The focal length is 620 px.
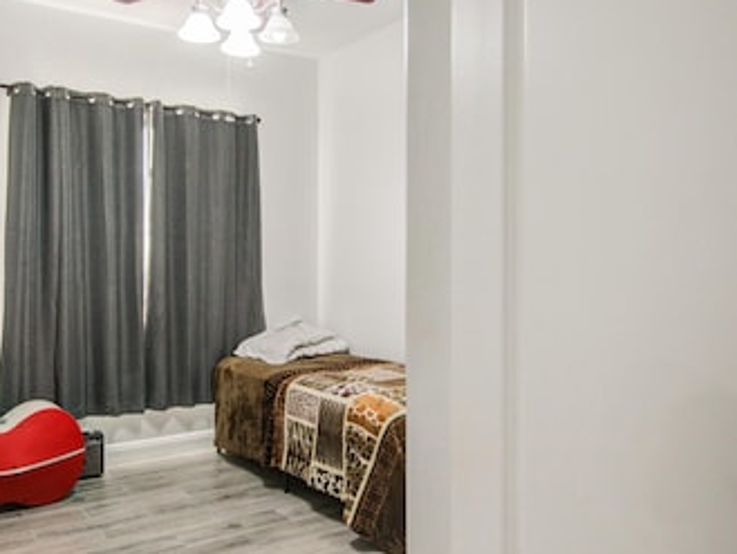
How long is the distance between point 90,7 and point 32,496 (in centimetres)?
294

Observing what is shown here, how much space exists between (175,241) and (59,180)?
837 mm

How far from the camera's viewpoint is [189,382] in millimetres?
4167

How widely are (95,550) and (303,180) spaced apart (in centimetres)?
300

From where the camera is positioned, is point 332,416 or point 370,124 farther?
point 370,124

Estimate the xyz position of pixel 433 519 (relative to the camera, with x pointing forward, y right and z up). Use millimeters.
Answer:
(937, 90, -355)

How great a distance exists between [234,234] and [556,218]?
154 inches

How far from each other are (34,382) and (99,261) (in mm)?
827

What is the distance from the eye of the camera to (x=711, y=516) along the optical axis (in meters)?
0.49

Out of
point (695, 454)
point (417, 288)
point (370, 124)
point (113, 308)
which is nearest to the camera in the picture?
point (695, 454)

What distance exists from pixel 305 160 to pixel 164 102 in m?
1.19

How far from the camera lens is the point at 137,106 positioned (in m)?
3.91

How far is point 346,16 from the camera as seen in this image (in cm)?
411

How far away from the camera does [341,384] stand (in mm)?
3473

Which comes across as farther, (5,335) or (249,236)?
(249,236)

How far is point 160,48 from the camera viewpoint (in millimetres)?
4120

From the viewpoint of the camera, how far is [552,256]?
653mm

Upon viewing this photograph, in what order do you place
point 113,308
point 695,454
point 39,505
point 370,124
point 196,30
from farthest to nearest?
point 370,124 → point 113,308 → point 39,505 → point 196,30 → point 695,454

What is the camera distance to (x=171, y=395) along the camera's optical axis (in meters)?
4.09

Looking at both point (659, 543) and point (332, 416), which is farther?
point (332, 416)

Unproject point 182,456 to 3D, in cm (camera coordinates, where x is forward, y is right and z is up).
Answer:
(417, -129, -123)

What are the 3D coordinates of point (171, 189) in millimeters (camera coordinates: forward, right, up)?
(4097, -1347, 592)

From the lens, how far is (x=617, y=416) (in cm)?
58
